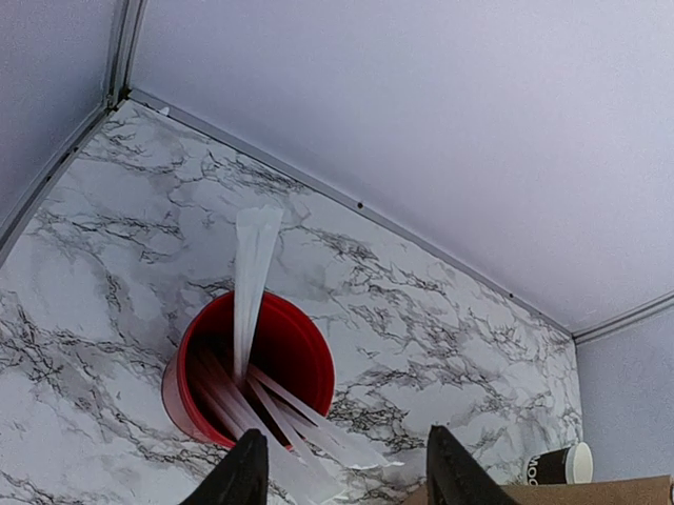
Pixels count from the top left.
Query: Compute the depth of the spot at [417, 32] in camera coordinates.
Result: 34.3 centimeters.
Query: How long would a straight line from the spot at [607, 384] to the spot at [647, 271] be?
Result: 33.0 centimeters.
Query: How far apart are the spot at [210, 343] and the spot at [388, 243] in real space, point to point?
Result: 36.0 centimeters.
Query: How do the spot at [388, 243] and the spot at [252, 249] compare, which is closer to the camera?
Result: The spot at [252, 249].
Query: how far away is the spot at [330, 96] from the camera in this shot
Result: 43.3 centimeters.
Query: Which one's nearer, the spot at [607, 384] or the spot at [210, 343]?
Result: The spot at [210, 343].
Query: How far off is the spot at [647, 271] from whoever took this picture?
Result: 59.3 centimeters.
